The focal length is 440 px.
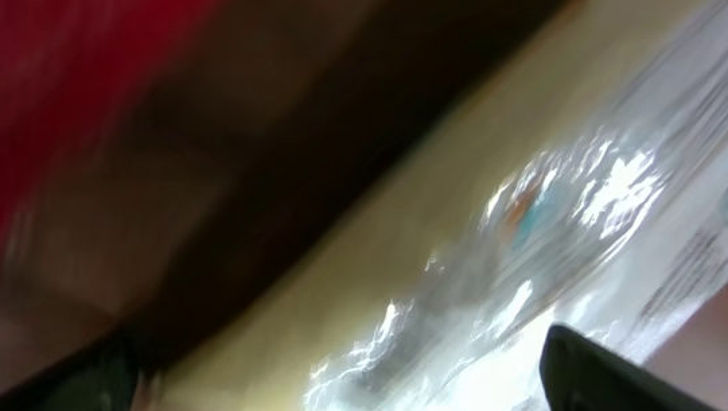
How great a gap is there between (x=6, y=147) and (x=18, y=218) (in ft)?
0.043

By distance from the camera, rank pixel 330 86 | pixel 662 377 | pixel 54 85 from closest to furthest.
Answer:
1. pixel 54 85
2. pixel 330 86
3. pixel 662 377

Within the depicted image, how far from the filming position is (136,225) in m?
0.085

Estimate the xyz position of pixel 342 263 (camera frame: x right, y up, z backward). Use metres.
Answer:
(-0.005, -0.013, -0.101)

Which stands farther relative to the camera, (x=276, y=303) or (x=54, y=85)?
(x=276, y=303)

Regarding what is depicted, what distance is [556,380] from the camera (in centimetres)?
9.3

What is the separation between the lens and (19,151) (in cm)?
7.2

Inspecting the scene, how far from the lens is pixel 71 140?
0.246 ft

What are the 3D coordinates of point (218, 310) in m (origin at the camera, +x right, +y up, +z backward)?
(-0.033, -0.024, -0.099)

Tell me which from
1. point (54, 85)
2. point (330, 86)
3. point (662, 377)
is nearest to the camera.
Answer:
point (54, 85)

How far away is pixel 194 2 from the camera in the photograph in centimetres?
7.6

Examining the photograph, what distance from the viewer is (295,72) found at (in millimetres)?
89

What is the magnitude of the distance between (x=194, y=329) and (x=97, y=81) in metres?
0.056

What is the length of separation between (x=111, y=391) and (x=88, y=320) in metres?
0.015

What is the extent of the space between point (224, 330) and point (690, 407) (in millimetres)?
86

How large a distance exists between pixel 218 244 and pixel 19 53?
1.94 inches

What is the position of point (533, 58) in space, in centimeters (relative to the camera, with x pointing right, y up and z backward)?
(3.8, 3.3, -10.0)

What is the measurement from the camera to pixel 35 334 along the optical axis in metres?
0.084

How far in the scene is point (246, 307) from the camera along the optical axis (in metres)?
0.101

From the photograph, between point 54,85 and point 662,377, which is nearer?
point 54,85

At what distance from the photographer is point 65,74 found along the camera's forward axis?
71 mm

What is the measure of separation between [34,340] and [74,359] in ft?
0.056

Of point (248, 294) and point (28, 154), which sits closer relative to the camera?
point (28, 154)
